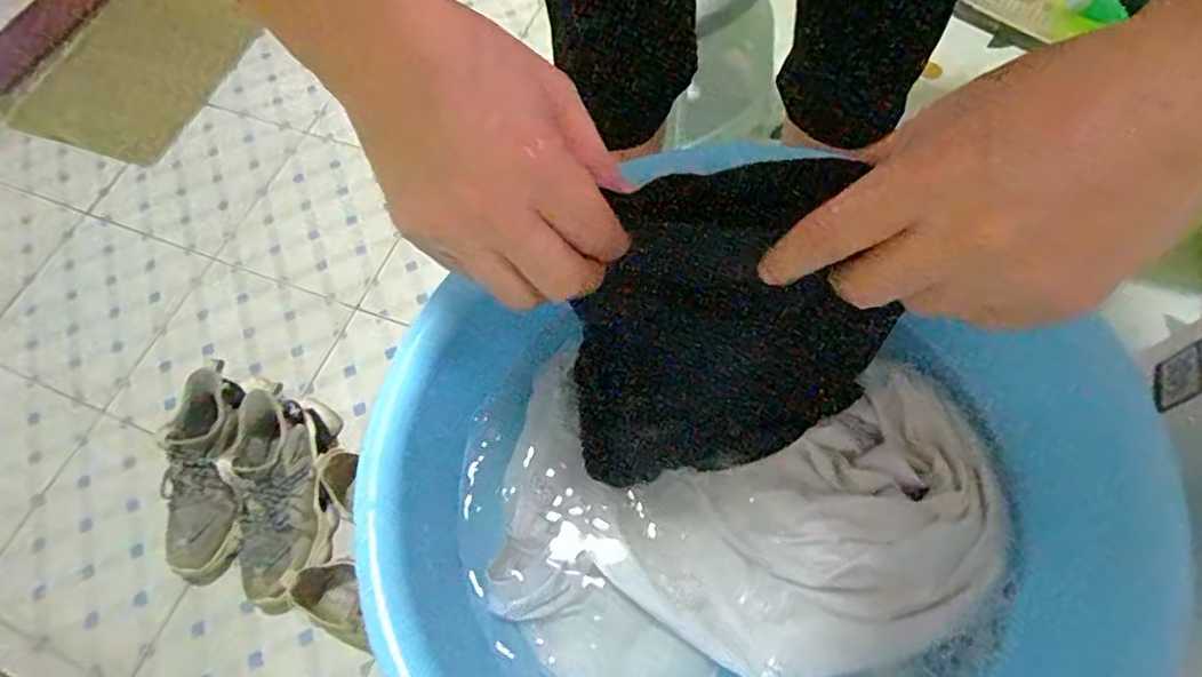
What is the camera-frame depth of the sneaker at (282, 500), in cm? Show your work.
Opposite edges: (278, 385), (265, 613)
Real span parallel to the image plane ~ 28.8 cm
Span in pixels = sqrt((278 - 265)**2 + (613 - 385)**2) = 228 px
Focal length ~ 670 px
Depth = focal length * real span / span in pixels = 670 * 28.8 / 228 = 84.6 cm
